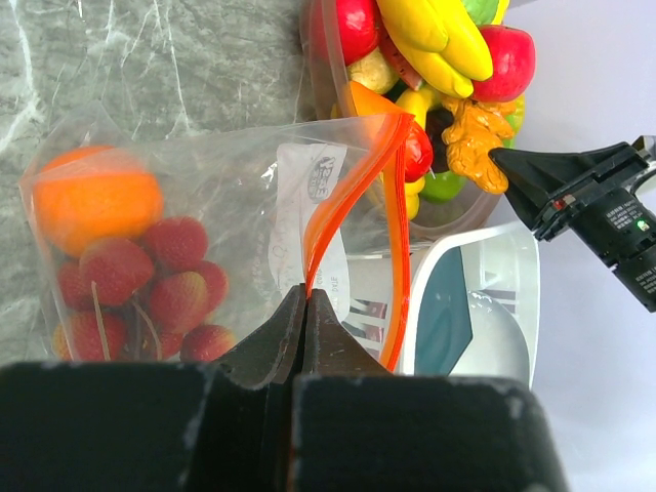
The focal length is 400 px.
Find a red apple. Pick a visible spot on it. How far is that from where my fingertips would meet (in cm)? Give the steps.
Where the fingertips would meet: pixel (310, 296), depth: about 14.9 cm
Red apple: pixel (510, 45), depth: about 39.6 cm
Forward = object depth - fingertip depth = 39.6 - 14.9 = 24.7 cm
Right of the fingertips: about 19.0 cm
Down from the fingertips: about -22.0 cm
Straight-line distance = sqrt(forward^2 + right^2 + down^2) = sqrt(24.7^2 + 19.0^2 + (-22.0)^2) = 38.1 cm
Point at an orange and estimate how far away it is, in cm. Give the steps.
Position in the image: (104, 197)
Edge pixels: (36, 216), (154, 177)
Size in the image = sqrt((154 - 36)^2 + (216 - 177)^2) = 124 px
Physical size: about 7.5 cm
Distance = focal length * physical size / size in the image = 400 * 7.5 / 124 = 24.2 cm
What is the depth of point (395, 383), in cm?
3.3
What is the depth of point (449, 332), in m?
0.567
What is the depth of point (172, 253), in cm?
25.6
